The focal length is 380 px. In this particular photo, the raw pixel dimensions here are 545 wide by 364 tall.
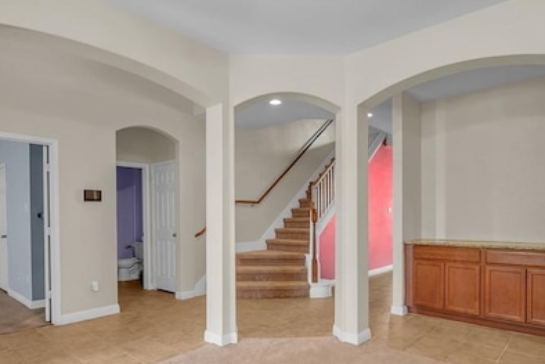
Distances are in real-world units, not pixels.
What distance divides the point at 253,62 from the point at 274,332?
8.98 feet

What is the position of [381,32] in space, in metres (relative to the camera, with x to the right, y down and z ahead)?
(0.91, -1.24, 3.43)

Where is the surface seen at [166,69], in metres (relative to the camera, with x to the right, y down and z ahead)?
(-0.89, -0.91, 3.26)

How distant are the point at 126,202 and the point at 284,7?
6216 mm

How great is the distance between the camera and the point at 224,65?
3804 mm

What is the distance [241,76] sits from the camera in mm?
3837

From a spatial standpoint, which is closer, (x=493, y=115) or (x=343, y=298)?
(x=343, y=298)

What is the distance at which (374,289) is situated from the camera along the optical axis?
6185mm

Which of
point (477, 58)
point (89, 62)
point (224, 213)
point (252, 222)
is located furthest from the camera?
point (252, 222)

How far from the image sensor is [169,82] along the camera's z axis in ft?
11.2

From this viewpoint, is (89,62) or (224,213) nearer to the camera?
(224,213)

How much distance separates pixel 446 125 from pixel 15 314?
5968 millimetres

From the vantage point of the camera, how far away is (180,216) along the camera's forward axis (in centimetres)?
561

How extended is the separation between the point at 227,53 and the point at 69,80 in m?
1.98

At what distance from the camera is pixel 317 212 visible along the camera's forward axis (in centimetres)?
660

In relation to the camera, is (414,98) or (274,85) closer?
(274,85)

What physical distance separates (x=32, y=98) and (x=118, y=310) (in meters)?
2.62

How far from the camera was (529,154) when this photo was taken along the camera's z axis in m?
4.56

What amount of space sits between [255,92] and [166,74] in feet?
2.96

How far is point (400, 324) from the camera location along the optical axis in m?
4.21

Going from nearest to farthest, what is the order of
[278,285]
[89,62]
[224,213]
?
1. [224,213]
2. [89,62]
3. [278,285]

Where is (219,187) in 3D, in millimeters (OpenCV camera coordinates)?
(-521, 70, 3682)

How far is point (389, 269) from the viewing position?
26.7ft
